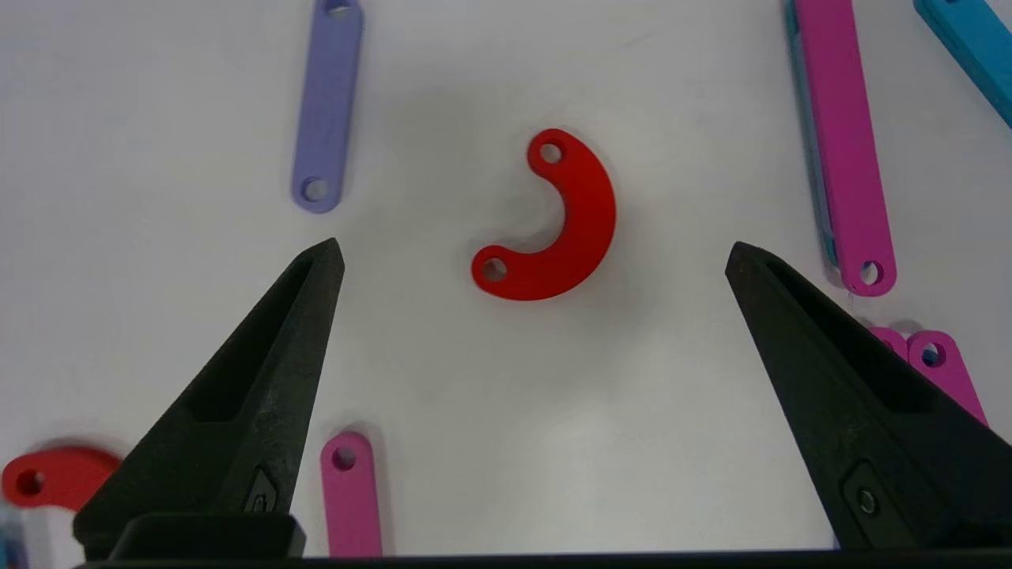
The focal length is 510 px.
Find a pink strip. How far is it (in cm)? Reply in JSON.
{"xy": [827, 26], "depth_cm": 19.8}
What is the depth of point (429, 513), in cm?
19.1
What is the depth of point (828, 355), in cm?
8.5
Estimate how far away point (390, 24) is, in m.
0.20
